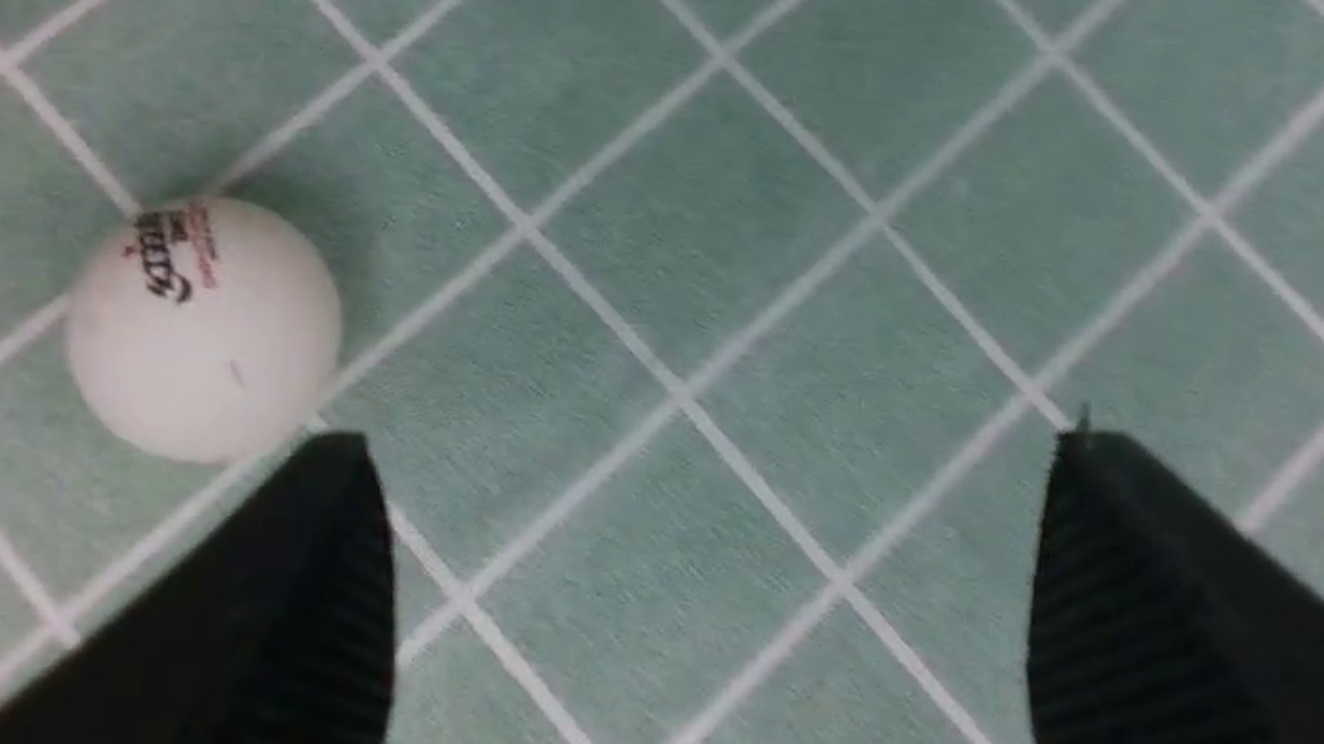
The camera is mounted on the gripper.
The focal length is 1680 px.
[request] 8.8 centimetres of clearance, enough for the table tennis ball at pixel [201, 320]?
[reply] yes
